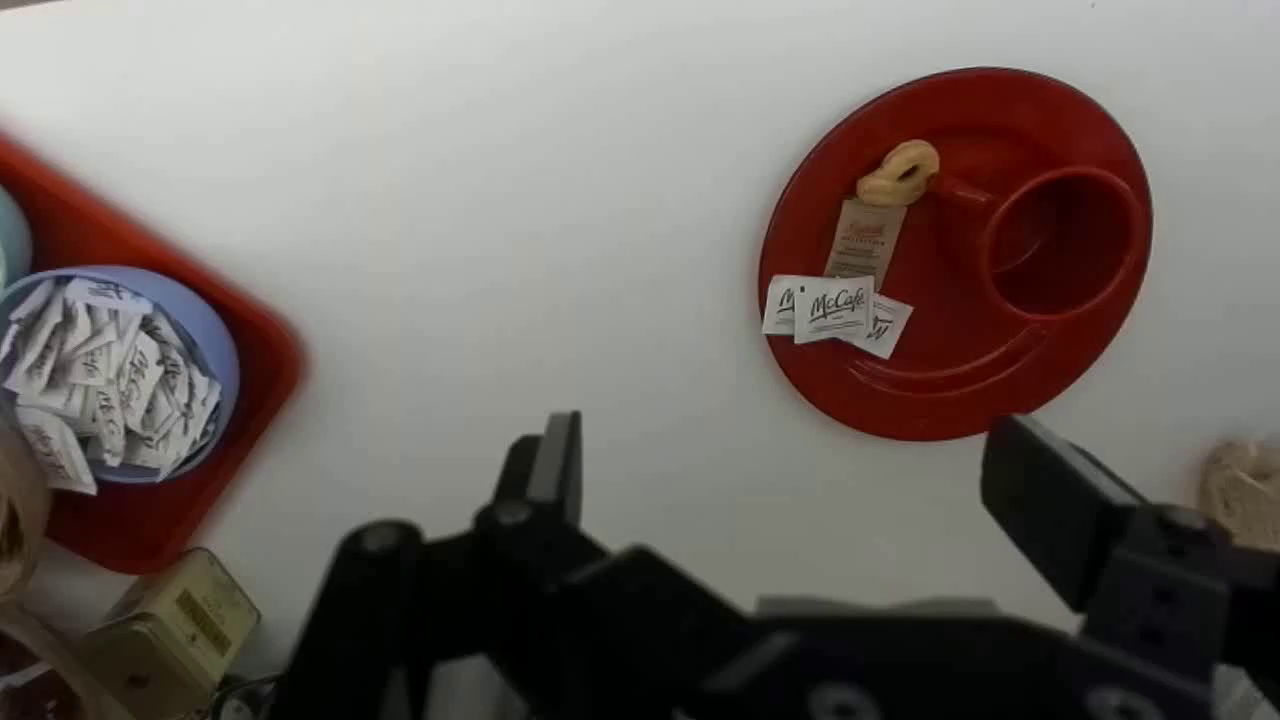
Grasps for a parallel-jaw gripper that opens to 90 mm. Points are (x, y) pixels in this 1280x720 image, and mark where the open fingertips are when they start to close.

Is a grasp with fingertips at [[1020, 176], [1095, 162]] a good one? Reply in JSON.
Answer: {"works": false, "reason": "finger_hits_object"}

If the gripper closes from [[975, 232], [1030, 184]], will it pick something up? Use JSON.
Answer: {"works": false, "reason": "too_narrow"}

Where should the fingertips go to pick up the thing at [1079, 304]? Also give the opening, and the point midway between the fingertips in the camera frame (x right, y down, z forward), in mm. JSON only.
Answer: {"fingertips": [[1034, 268], [1037, 330]], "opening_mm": 44, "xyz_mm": [254, -40, 473]}

